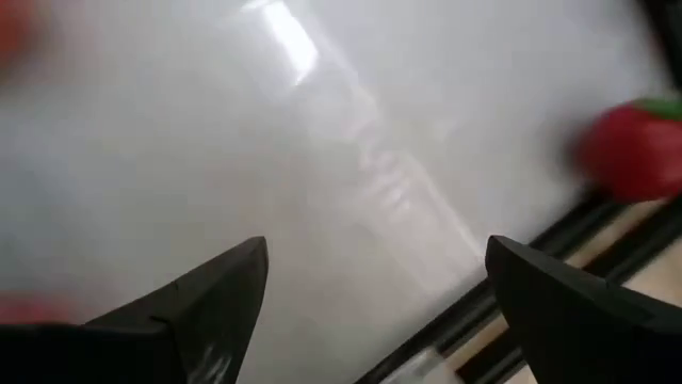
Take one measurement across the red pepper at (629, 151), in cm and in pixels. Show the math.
Actual size: about 6.3 cm
Opposite edges: (629, 102), (629, 201)
Apparent size = 201 - 102 = 99 px
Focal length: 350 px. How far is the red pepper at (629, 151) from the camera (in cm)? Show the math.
Distance = focal length * actual size / apparent size = 350 * 6.3 / 99 = 22.3 cm
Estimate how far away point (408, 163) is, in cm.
23.4
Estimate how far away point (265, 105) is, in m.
0.21
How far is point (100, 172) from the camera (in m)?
0.20
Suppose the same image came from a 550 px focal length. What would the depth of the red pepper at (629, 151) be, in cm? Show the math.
Distance = focal length * actual size / apparent size = 550 * 6.3 / 99 = 35.0 cm
